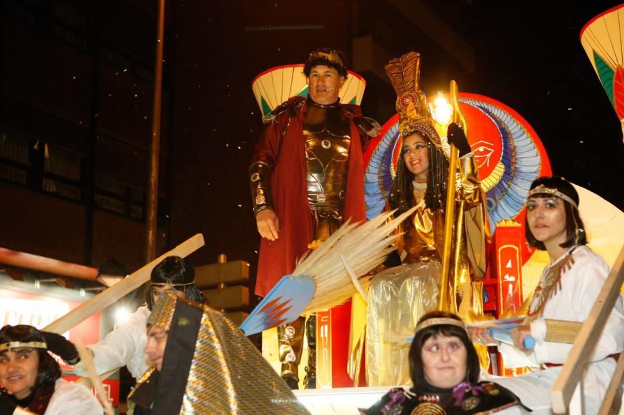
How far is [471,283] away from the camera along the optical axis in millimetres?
5723

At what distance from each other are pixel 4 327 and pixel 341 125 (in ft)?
10.7

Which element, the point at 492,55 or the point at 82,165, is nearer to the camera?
the point at 82,165

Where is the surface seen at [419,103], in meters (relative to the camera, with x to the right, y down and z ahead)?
(0.74, -0.71, 6.04)

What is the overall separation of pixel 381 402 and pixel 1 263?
9.35 meters

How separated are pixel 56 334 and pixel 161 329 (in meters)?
1.20

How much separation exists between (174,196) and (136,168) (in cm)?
121

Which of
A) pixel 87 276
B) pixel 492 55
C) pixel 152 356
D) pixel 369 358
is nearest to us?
pixel 152 356

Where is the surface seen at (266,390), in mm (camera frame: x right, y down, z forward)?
(-145, 576, 2787)

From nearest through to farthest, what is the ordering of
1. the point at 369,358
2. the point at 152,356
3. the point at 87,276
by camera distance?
the point at 152,356 < the point at 369,358 < the point at 87,276

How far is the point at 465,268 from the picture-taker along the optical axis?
568 centimetres

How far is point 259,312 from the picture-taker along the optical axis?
436 centimetres

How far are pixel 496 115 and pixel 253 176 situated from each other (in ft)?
6.07

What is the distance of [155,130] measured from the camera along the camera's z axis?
1143 centimetres

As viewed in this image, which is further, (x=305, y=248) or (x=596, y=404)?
(x=305, y=248)

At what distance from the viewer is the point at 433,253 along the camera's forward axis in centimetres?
580

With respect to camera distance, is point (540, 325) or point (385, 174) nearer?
point (540, 325)

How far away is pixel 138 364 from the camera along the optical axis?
439 cm

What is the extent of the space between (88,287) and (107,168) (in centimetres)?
302

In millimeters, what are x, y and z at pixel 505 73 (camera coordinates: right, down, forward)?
(4217, -2920, 19250)

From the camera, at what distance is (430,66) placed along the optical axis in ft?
57.1

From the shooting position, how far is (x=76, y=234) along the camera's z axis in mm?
14523

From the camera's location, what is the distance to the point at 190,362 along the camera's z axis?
8.91 feet
